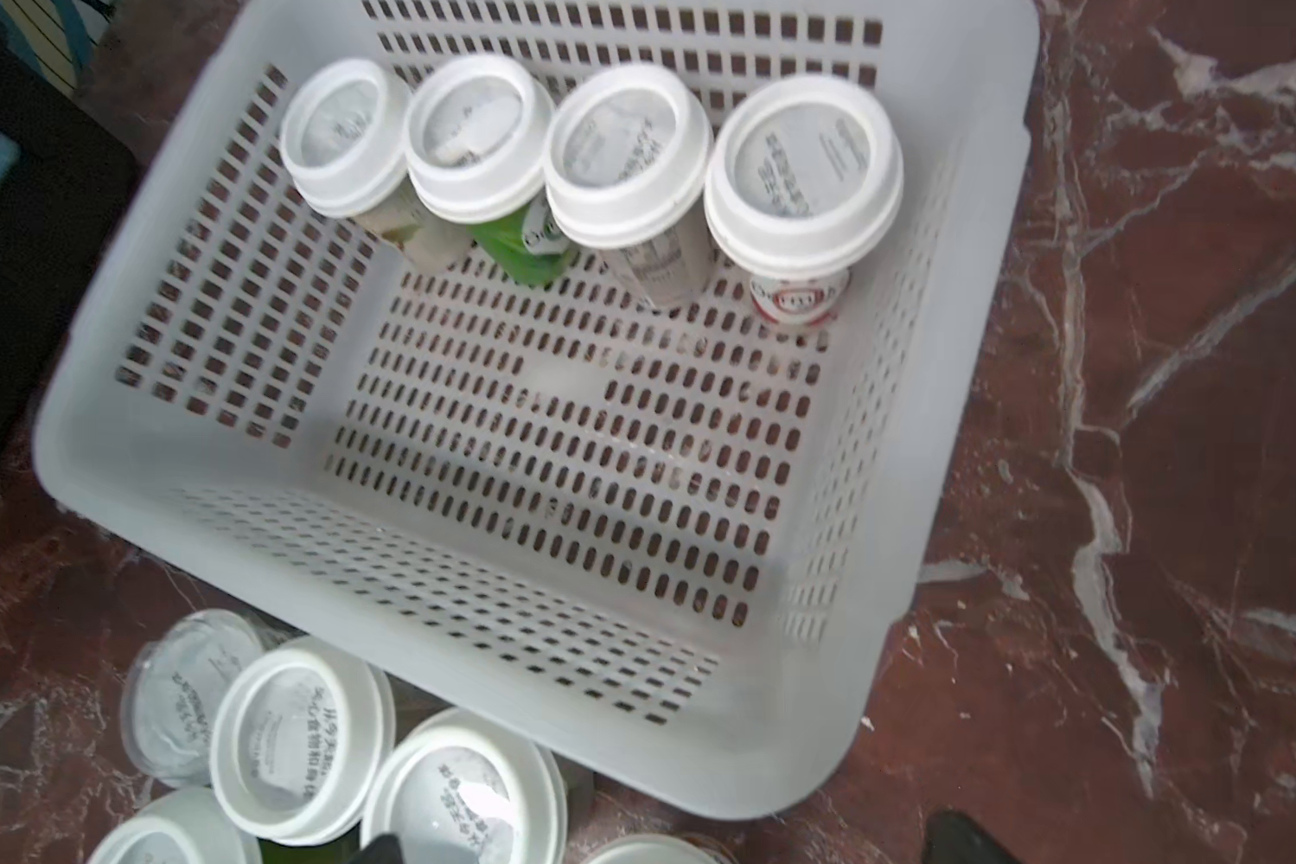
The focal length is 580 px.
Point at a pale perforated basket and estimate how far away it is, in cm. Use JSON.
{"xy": [596, 509], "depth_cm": 28.7}
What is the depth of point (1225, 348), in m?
0.24
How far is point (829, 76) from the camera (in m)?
0.22
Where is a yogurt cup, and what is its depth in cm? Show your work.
Location: (804, 185)
Endpoints: (718, 143), (876, 243)
Size in the image = sqrt((876 - 718)**2 + (243 - 143)**2) = 187 px
Real size ~ 6.9 cm
Distance = focal length * real size / size in the image = 580 * 6.9 / 187 = 21.4 cm
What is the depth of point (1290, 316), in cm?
23.9
